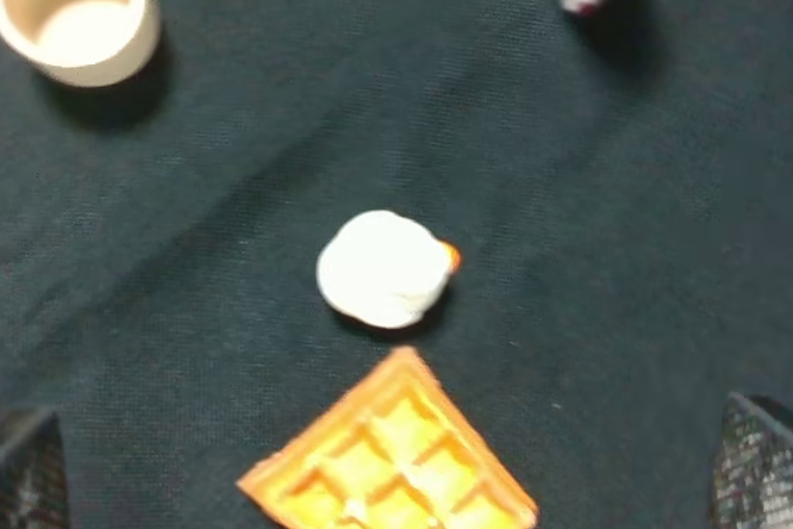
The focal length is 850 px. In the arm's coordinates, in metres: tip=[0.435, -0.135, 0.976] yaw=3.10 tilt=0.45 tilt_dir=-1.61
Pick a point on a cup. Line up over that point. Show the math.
Cup: at (70, 2)
Spot straight below the gripper: (351, 345)
Gap right in the image ~ -0.118 m
Gap up in the image ~ 0.141 m
Image right, in the arm's axes = (cos(yaw), sin(yaw)) = (cos(3.10), sin(3.10)) = (-0.999, 0.042)
Image up, in the arm's axes = (-sin(yaw), cos(yaw)) = (-0.042, -0.999)
Move = gap right * image right + gap up * image up = -0.118 * (-0.999, 0.042) + 0.141 * (-0.042, -0.999) = (0.112, -0.146) m
Goal = tip + move = (0.435, -0.135) + (0.112, -0.146) = (0.547, -0.281) m
Distance to move = sqrt(0.112**2 + (-0.146)**2) = 0.184 m
Lined up before the move (within 0.02 m)? 0.184 >= 0.02, so no
